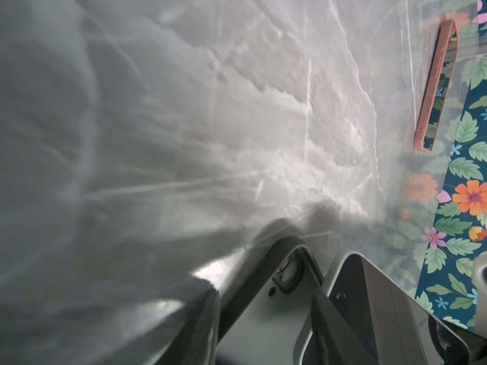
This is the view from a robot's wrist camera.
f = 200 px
How far ahead, along the approach direction, is the phone at (447, 39) from the gripper fingers?
=> 23.1 centimetres
sideways offset the phone at (447, 39) vs gripper
=> 22.4 centimetres to the right
